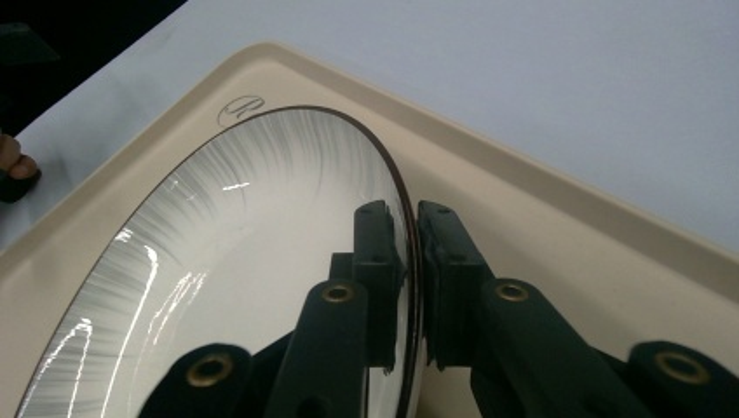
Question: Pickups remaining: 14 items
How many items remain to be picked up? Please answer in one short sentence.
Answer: There are 14 items remaining to be picked up.

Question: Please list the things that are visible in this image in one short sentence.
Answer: The image shows a plate with a dark rim, a beige tray, a pale surface, black gripper jaws and what appear to be fingertips at the left edge.

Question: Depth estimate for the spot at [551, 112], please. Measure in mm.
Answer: roughly 169 mm

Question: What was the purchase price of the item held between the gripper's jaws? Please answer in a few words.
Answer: Cannot be determined from the photo.

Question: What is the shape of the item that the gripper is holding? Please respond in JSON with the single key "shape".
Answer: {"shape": "round"}

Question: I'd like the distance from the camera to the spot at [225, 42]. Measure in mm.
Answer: roughly 320 mm

